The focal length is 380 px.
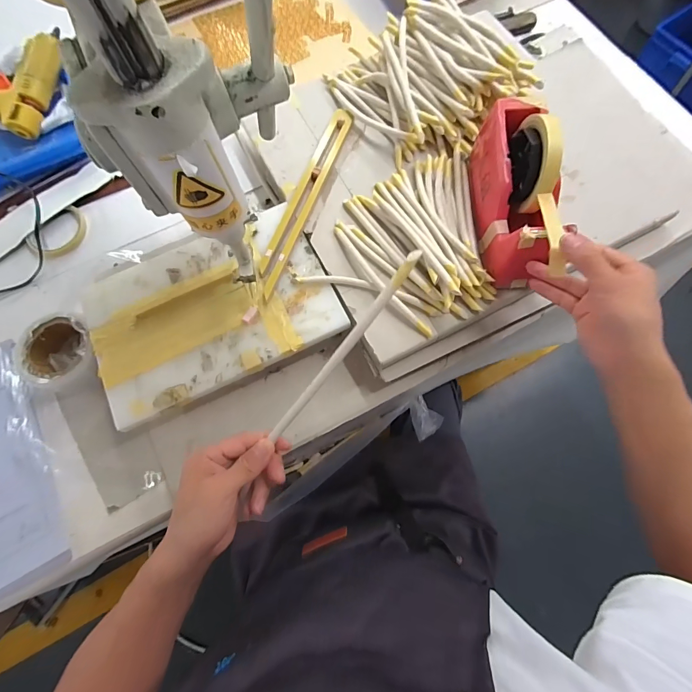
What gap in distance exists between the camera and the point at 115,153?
0.857 feet

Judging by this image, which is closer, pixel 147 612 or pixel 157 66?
pixel 157 66

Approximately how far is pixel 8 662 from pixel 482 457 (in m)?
1.444

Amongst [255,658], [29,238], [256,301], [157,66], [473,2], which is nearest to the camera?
[157,66]

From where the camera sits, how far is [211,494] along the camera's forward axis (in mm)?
318

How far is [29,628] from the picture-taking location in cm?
97.4

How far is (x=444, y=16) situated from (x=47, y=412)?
0.752m

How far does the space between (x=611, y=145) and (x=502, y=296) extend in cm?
28.5

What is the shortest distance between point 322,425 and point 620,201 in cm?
49.1

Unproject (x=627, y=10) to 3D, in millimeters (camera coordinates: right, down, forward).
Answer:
(1112, -1326, 1490)

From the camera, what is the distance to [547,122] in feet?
1.251

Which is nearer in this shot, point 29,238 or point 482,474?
point 29,238

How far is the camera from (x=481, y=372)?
1231 mm

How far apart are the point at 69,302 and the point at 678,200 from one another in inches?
33.10

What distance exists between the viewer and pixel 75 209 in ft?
1.898

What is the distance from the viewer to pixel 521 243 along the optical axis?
0.390m

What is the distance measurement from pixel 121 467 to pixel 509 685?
1.493 feet

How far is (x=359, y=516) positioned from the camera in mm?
576

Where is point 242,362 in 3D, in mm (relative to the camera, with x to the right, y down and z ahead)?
(-123, 20, 450)

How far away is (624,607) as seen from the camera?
272 mm

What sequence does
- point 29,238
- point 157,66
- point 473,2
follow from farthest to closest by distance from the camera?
point 473,2 > point 29,238 > point 157,66

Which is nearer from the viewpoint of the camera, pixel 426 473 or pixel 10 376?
pixel 10 376

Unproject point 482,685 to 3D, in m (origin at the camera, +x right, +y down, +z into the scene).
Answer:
(0.082, 0.205, 0.228)
